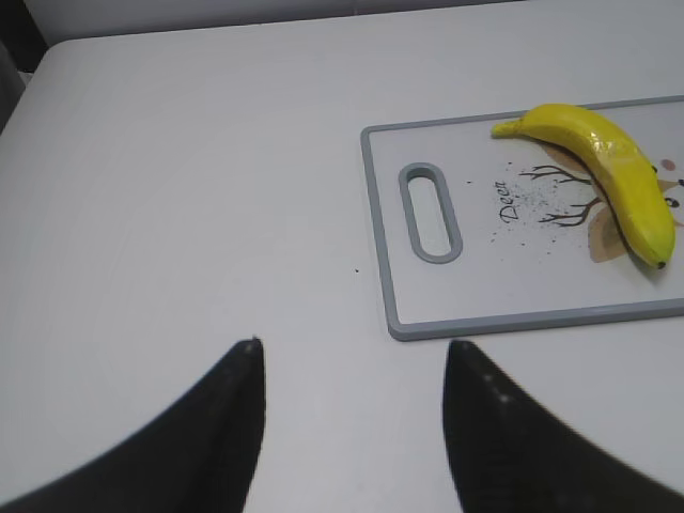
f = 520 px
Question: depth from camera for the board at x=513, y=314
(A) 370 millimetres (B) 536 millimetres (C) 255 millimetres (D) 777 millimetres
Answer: (A)

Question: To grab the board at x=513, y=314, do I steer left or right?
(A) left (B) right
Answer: (B)

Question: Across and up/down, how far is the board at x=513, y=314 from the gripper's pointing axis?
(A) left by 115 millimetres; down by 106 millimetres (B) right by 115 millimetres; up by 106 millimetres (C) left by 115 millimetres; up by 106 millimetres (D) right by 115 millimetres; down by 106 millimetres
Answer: (D)

